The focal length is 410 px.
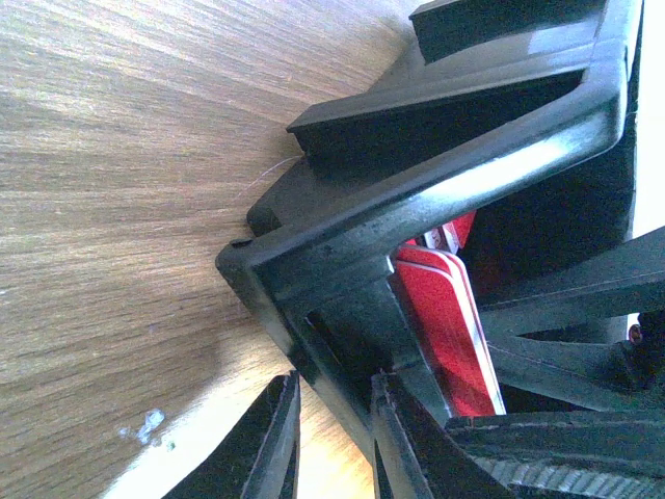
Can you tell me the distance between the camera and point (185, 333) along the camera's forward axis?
3.65 inches

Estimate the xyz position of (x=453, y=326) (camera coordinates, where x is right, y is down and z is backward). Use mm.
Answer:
(25, 15, -85)

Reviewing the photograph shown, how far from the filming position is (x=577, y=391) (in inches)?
4.41

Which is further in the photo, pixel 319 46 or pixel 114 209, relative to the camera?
pixel 319 46

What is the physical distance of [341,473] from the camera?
14.5 centimetres

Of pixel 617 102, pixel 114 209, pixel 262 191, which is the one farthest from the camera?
pixel 262 191

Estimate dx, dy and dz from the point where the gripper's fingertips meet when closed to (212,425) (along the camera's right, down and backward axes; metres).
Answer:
(-0.030, 0.008, -0.005)

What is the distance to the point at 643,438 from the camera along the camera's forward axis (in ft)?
0.215

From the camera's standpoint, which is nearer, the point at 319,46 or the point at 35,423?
the point at 35,423

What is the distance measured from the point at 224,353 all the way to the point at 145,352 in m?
0.021

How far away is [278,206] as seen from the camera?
0.098 m

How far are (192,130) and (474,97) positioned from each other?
0.199ft

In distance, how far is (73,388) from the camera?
0.075 m

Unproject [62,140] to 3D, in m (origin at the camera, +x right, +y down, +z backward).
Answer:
(-0.048, -0.020, -0.072)

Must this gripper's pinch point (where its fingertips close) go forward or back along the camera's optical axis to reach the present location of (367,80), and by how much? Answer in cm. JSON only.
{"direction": "forward", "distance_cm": 5.2}

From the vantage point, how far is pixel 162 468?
89mm

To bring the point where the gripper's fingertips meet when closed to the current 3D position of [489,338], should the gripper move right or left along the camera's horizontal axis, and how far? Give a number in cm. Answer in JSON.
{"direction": "right", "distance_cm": 4.2}

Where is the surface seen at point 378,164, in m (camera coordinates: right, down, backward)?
(0.011, -0.020, -0.091)

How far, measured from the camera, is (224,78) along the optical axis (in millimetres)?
98

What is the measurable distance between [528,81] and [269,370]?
0.305 ft

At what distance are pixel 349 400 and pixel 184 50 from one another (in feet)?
0.278

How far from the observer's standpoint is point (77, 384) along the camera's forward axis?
0.247ft

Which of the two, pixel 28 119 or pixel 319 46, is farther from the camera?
pixel 319 46

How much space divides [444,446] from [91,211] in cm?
7.4

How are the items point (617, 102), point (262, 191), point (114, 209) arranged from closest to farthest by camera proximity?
point (617, 102) → point (114, 209) → point (262, 191)

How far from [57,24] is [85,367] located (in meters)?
0.062

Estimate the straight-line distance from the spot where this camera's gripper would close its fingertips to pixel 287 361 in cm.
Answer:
2.9
